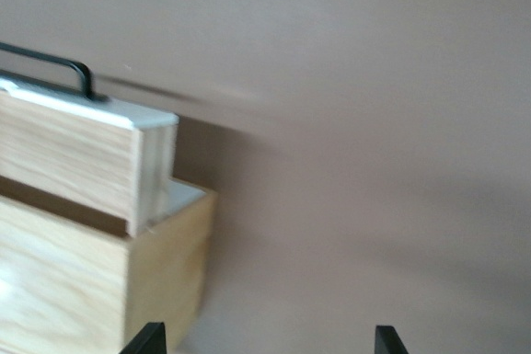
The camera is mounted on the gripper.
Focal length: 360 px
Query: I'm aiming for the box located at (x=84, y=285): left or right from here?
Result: Left.
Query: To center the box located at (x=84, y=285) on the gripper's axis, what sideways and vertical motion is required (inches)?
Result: 8.6 inches left, 2.2 inches down.
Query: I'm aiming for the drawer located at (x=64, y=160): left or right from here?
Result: Left.
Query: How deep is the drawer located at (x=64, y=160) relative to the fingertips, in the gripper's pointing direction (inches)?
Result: 11.3 inches.
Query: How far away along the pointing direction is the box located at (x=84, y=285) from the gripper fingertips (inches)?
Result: 8.5 inches.
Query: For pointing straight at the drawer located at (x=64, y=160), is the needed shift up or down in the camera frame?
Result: Up.
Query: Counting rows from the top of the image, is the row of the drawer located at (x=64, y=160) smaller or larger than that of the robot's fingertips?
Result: Smaller.
